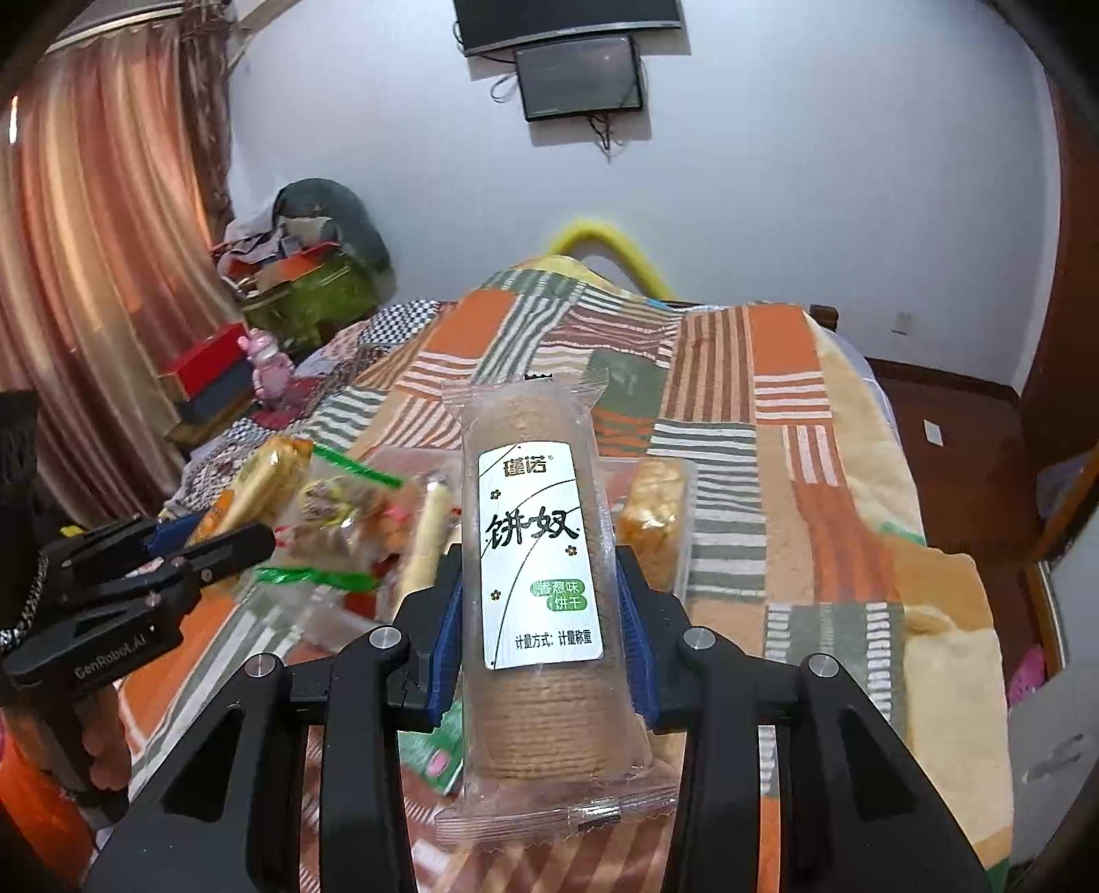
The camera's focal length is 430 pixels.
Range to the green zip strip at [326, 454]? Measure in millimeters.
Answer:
281 mm
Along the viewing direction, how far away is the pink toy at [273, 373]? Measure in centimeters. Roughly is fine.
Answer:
97 cm
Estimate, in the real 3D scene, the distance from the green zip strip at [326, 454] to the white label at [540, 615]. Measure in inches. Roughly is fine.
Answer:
10 in
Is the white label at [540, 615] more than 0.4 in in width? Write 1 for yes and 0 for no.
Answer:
1
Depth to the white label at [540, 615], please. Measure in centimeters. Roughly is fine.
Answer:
8 cm
